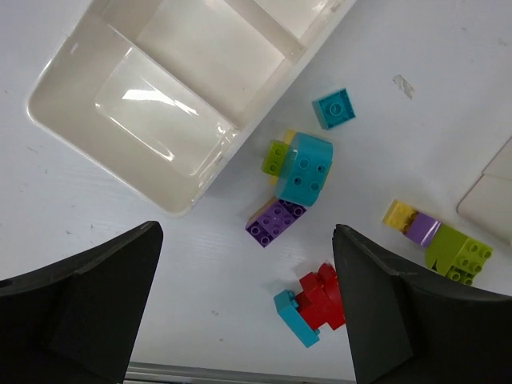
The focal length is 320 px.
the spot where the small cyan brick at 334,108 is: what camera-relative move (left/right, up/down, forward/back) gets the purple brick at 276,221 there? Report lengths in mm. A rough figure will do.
right 58, up 117, back 16
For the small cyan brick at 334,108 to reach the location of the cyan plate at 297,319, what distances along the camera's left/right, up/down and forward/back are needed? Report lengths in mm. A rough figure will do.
left 33, down 233, forward 37
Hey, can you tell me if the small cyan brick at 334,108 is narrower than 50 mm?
Yes.
